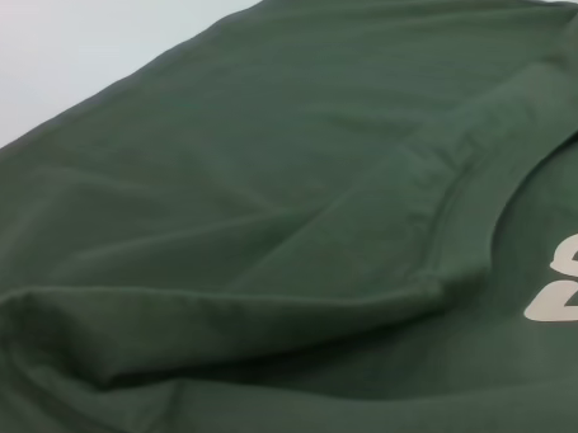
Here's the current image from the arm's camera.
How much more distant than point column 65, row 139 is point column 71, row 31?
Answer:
6.2 in
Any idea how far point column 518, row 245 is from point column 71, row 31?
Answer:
18.0 in
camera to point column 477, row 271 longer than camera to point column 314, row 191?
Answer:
no
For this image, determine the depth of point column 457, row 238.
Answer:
13.9 in
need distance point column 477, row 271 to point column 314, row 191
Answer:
4.2 in
